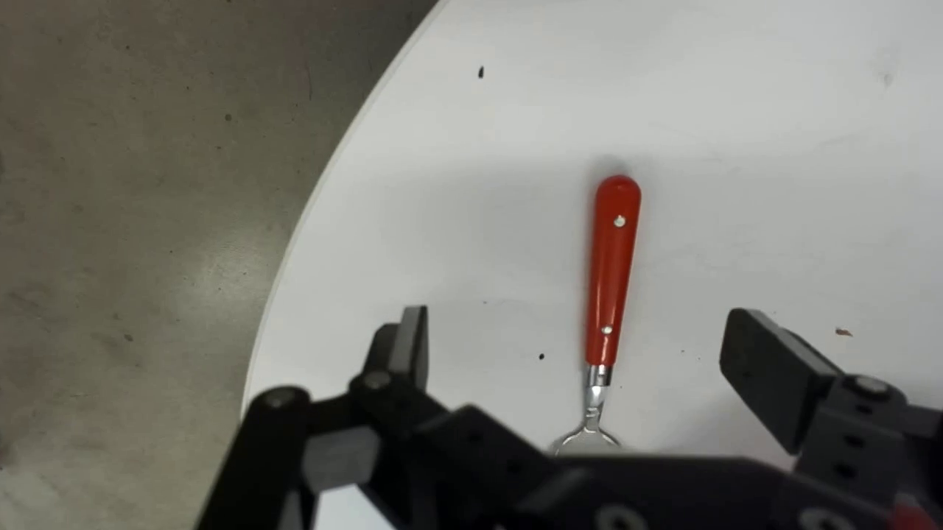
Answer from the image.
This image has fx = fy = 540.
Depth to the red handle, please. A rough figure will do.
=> 209 mm
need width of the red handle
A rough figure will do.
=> 16 mm
